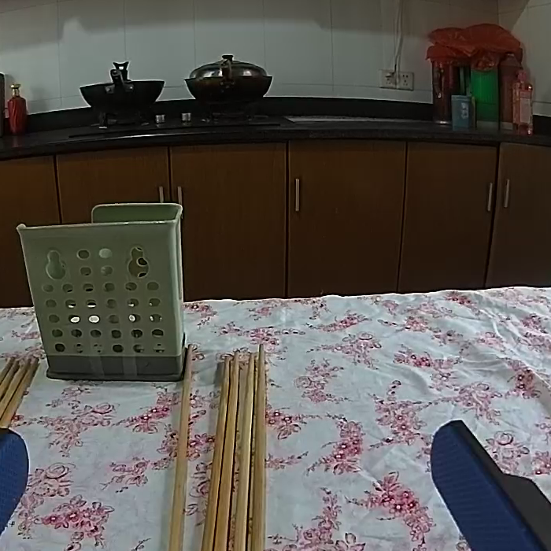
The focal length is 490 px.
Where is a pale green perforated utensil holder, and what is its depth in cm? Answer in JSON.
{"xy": [106, 281], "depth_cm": 38.6}
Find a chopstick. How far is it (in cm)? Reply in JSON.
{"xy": [185, 405], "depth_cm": 37.7}
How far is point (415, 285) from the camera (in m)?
1.713
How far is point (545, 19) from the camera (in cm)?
151.1
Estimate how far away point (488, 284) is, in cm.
172.9
